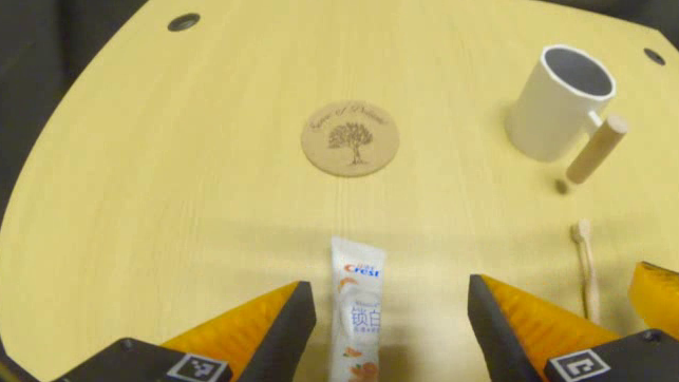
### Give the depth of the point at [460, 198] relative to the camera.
About 26.8 centimetres.

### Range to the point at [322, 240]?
Looks like 25.4 centimetres.

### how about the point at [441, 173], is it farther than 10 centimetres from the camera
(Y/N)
Y.

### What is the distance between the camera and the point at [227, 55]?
I'd say 37.5 centimetres.

